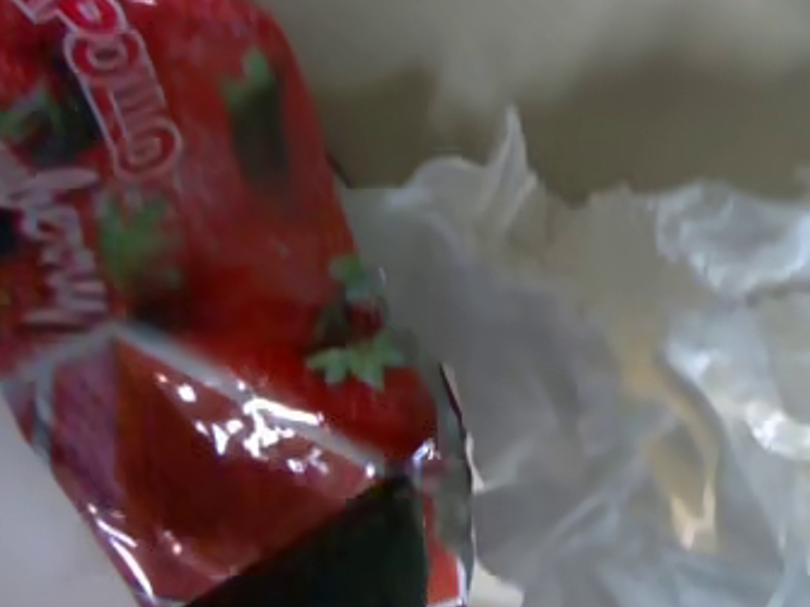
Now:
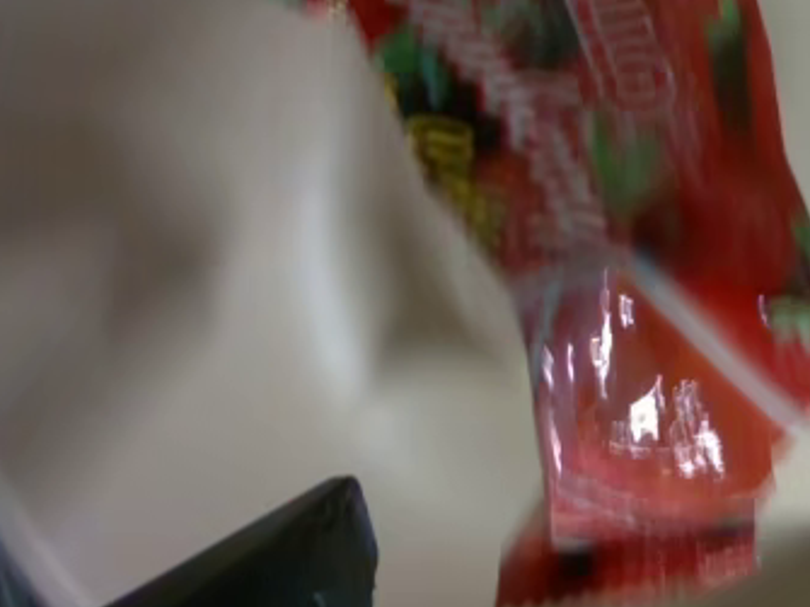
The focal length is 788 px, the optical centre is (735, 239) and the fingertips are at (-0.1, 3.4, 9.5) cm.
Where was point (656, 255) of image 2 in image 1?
[163, 312]
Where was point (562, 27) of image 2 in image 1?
[79, 113]
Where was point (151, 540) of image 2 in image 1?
out of view
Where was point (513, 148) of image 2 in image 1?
[28, 235]
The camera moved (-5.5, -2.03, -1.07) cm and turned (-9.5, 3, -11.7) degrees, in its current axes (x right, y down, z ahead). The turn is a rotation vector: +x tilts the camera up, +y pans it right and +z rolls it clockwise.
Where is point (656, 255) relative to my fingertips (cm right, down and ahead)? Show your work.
Match in image 1: (163, 312)
Lens distortion: small
With the camera's turn undone = (163, 312) rotated by (9.5, -3, 11.7) degrees = (101, 54)
Shift in x = 101 - 656 = -555 px
Pixels from centre = 101 - 735 = -634 px
Depth = (focal length * move right - pixels from centre * move ahead) / shift = (788 * (-5.5) - (-634) * (-1.07)) / (-555) = (-4334 - 678.38) / (-555) = -5012.38 / (-555) = 9.0 cm
Right of the camera = (x - centre x) * depth / focal length = (656 - 735) * 9.0 / 788 = -0.9 cm
Down from the camera = (y - centre y) * depth / focal length = (255 - 239) * 9.0 / 788 = 0.2 cm
From the fingertips = (right, down, depth) - fingertips = (-0.9, 0.2, 9.0) - (-0.1, 3.4, 9.5) = (-0.8, -3.2, -0.5) cm
If I closed now, would that point be between the fingertips? no
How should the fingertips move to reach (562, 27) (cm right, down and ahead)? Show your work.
Match in image 1: (79, 113)
Lens distortion: small
With the camera's turn undone = (79, 113) rotated by (9.5, -3, 11.7) degrees = (23, -187)
Shift in x = 23 - 562 = -539 px
Pixels from centre = 23 - 735 = -712 px
Depth = (focal length * move right - pixels from centre * move ahead) / shift = (788 * (-5.5) - (-712) * (-1.07)) / (-539) = (-4334 - 761.84) / (-539) = -5095.84 / (-539) = 9.5 cm
Right of the camera = (x - centre x) * depth / focal length = (562 - 735) * 9.5 / 788 = -2.1 cm
Down from the camera = (y - centre y) * depth / focal length = (27 - 239) * 9.5 / 788 = -2.6 cm
From the fingertips = (right, down, depth) - fingertips = (-2.1, -2.6, 9.5) - (-0.1, 3.4, 9.5) = (-2.0, -6.0, 0.0) cm
If I closed now, would that point be between the fingertips? no
